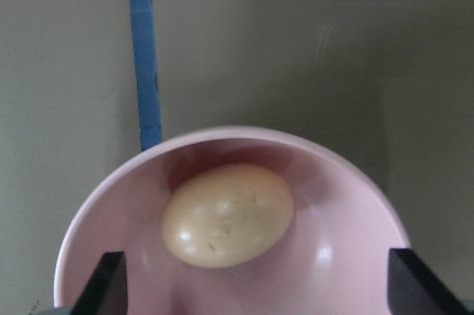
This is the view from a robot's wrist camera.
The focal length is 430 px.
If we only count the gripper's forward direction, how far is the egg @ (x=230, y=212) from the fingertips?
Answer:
0.8 in
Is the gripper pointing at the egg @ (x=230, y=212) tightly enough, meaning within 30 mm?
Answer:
yep
